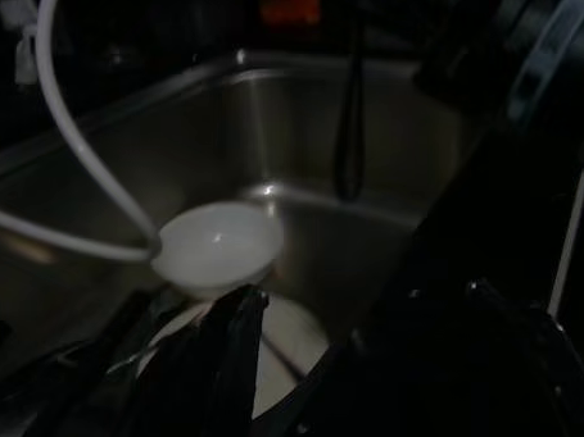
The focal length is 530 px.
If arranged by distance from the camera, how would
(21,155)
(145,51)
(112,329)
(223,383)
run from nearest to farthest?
(223,383) → (112,329) → (21,155) → (145,51)

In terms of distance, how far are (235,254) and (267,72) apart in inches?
9.32

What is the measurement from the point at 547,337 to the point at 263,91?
59.2 cm

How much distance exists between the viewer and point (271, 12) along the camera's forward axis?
696 mm

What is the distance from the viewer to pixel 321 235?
2.097 ft

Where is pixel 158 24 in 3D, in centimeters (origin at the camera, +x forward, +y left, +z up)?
(65.4, 17.0, 24.7)

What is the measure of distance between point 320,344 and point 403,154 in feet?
0.80

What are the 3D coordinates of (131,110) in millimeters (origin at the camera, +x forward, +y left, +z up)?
(549, 169, 114)

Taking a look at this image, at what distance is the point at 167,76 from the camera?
0.59 metres

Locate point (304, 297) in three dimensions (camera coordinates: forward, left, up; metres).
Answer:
(0.569, -0.014, -0.086)

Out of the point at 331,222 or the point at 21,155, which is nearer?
the point at 21,155

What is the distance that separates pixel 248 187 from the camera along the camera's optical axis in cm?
67.4

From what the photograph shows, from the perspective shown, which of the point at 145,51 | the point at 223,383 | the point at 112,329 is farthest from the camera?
the point at 145,51

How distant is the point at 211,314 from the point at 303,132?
57.9 cm

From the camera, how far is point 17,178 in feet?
1.53

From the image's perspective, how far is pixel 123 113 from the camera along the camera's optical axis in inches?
21.48

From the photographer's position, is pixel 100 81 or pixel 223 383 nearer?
pixel 223 383

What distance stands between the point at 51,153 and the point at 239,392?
465 millimetres

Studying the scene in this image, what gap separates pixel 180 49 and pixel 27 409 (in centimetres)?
55.3

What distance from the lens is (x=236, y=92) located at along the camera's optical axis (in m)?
0.63

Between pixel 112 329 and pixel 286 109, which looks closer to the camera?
pixel 112 329

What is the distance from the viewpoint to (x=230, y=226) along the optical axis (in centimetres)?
60.6

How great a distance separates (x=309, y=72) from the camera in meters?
0.63
